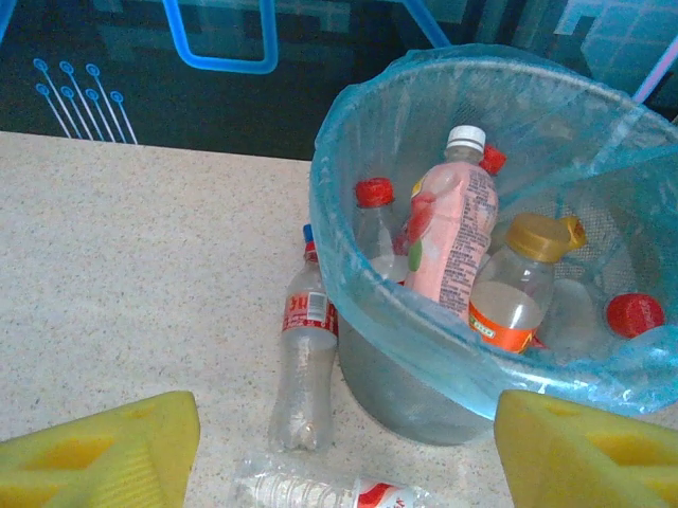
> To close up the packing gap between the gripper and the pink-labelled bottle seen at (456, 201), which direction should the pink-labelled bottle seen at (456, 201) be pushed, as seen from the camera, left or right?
Left
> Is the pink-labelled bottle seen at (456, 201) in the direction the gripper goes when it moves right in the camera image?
Yes
